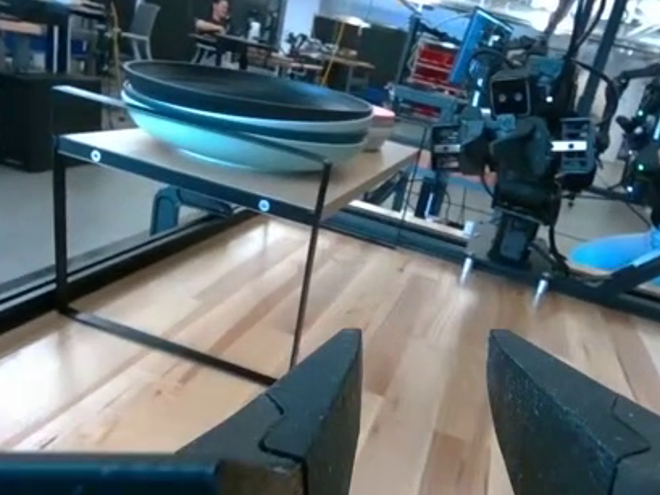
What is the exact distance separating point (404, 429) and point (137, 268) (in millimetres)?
322

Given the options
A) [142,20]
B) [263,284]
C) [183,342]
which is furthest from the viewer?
[142,20]

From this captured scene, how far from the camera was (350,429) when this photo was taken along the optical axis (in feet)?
0.281

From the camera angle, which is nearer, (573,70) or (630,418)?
(630,418)

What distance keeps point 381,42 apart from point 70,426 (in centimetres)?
462.3

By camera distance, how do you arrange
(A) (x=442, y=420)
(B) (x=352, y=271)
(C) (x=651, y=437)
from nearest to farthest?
(C) (x=651, y=437)
(A) (x=442, y=420)
(B) (x=352, y=271)

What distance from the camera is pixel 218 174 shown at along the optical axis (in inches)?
14.63

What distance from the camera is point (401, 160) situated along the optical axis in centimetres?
59.4

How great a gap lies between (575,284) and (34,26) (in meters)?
4.016

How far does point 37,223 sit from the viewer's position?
9.307 feet

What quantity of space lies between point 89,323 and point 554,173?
1.556 feet

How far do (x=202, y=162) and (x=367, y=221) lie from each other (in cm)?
43.1

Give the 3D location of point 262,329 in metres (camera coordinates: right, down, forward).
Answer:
(-0.060, 0.075, 0.480)

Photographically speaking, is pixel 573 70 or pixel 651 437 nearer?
pixel 651 437

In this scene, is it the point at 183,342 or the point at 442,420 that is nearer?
the point at 442,420

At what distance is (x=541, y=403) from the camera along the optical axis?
75mm

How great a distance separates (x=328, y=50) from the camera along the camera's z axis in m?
4.644

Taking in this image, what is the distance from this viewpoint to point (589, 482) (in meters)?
0.062

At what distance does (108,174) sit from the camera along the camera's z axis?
12.493ft

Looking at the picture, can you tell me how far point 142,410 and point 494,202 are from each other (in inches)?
21.57

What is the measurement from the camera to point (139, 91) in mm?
373

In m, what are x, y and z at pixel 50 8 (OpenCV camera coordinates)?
(-1.913, -1.649, 3.845)

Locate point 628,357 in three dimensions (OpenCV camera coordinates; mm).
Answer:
(336, 123, 550)
